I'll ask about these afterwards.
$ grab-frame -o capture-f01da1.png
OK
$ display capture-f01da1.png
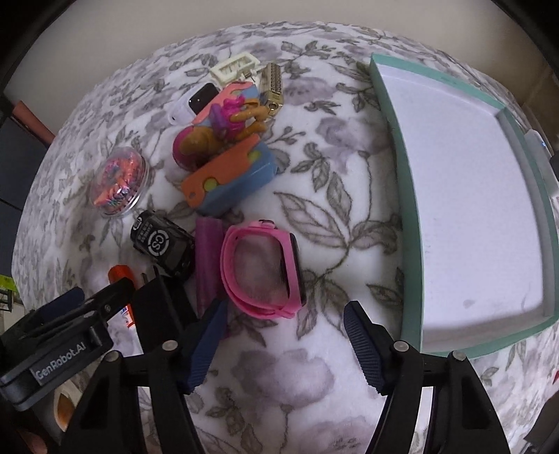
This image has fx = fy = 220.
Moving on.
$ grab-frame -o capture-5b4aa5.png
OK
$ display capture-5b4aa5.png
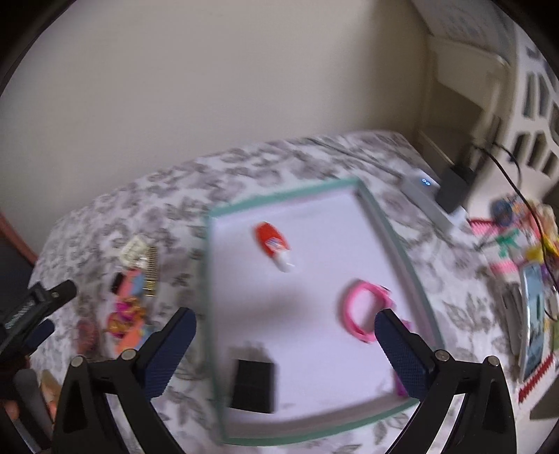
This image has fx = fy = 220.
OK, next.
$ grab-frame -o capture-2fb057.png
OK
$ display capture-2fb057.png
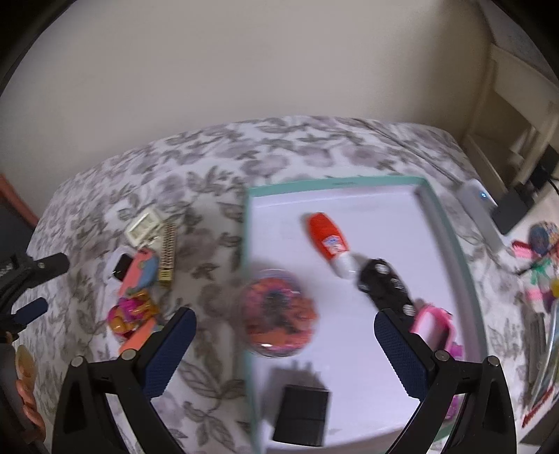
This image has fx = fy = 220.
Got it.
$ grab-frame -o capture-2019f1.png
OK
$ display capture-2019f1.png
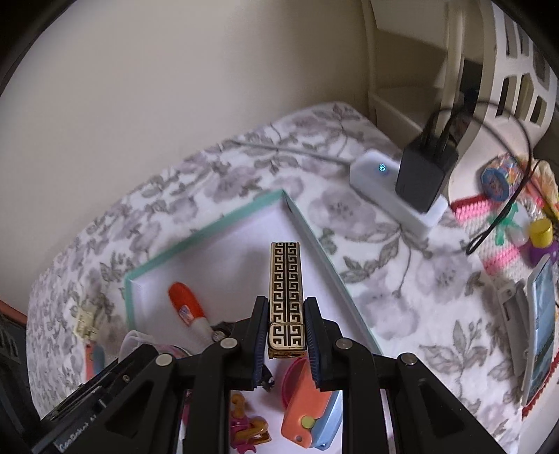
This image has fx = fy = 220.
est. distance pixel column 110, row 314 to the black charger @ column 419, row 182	42 cm
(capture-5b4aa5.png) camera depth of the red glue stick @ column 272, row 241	26 cm
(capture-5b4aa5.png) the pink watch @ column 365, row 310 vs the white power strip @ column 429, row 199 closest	The pink watch
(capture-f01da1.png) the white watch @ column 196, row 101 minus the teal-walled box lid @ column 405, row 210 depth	4 cm
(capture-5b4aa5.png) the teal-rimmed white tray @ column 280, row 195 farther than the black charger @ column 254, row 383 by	14 cm
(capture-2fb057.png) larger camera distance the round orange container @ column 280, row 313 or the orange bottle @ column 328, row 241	The orange bottle
